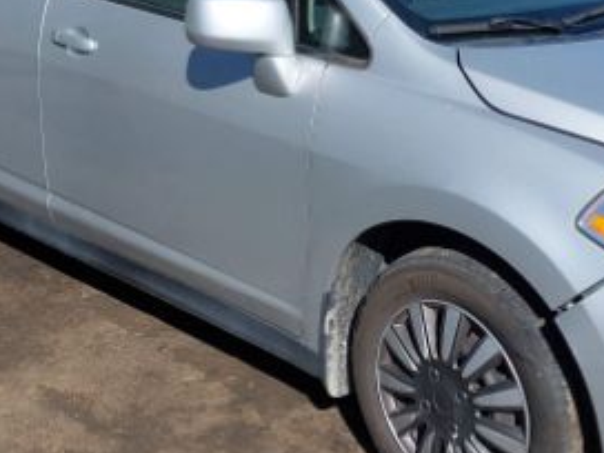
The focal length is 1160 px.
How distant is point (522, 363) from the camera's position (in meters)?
2.54

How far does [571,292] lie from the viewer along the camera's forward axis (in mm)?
2390

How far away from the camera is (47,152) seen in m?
3.81

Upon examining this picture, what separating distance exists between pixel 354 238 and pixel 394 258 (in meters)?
0.14

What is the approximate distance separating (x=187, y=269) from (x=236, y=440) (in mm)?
499

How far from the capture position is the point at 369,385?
2.97 m

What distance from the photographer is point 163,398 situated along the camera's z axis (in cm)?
355

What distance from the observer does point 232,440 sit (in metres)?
3.31

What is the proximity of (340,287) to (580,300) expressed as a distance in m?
0.75

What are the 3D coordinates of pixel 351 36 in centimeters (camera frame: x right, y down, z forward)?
(12, -47, 286)

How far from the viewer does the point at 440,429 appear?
2.83 meters

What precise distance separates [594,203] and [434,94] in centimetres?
49

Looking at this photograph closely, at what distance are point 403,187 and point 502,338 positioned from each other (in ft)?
1.36

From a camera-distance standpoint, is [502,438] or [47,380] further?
[47,380]

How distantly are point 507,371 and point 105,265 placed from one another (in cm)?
160

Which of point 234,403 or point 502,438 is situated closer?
point 502,438

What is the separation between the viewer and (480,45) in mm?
2761

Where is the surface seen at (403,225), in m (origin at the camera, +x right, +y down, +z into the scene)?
(0.24, 0.00, 2.79)

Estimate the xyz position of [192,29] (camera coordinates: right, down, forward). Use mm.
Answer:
(-269, -484, 2853)

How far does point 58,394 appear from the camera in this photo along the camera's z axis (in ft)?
11.9
